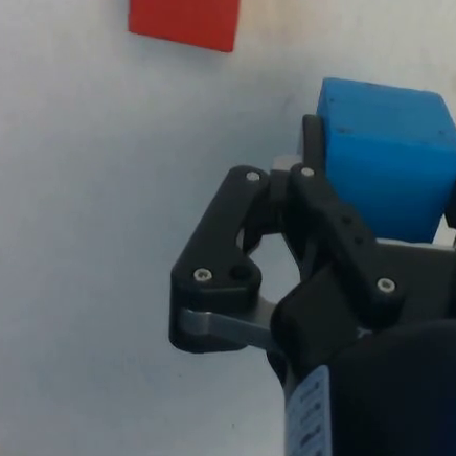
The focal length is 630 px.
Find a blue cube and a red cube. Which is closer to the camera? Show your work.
Blue cube: pixel (388, 153), depth ≈ 20.7 cm
Red cube: pixel (186, 12), depth ≈ 29.2 cm
Compare the depths: 20.7 < 29.2
Closer: blue cube
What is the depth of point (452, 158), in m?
0.21
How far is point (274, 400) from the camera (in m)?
0.52
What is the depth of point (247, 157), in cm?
38.9
